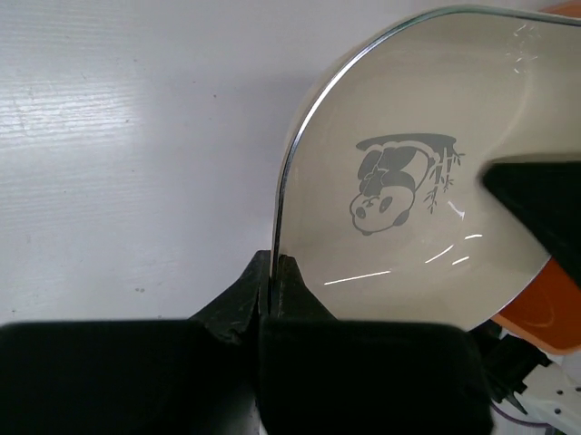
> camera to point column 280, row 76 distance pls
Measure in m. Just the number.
0.377
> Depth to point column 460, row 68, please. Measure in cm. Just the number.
14.5
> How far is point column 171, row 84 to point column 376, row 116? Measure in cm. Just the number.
26.5
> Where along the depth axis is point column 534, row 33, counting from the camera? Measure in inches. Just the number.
5.7
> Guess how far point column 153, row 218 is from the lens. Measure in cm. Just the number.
37.4
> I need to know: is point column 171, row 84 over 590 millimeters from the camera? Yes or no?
no
